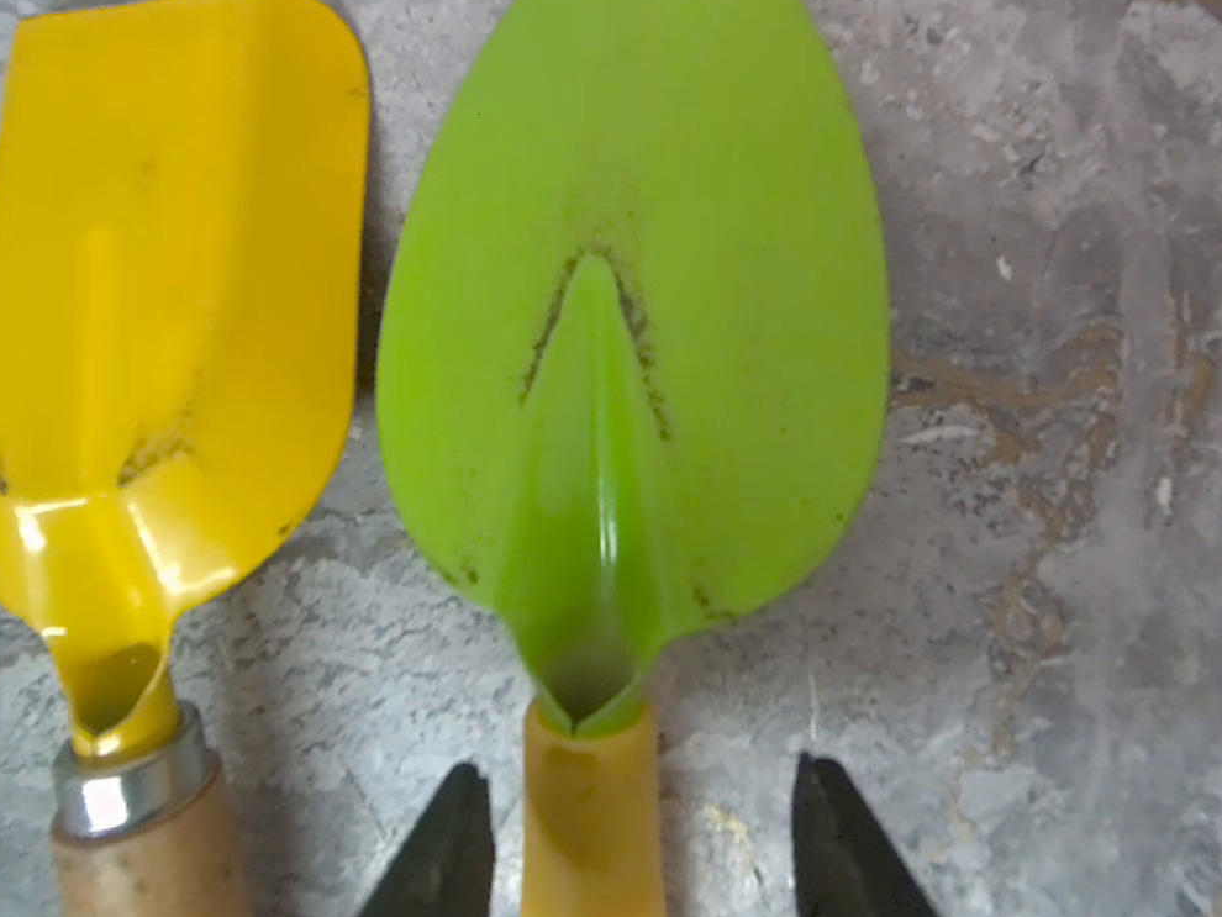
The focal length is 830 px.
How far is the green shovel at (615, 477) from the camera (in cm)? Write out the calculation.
True size ≈ 6.6 cm
Endpoints: (389, 477), (869, 477)
Size in the image = 869 - 389 = 480 px
Distance = focal length × true size / size in the image = 830 × 6.6 / 480 = 11.4 cm
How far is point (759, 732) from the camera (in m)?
0.128
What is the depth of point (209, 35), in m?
0.127
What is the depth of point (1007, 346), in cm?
12.2
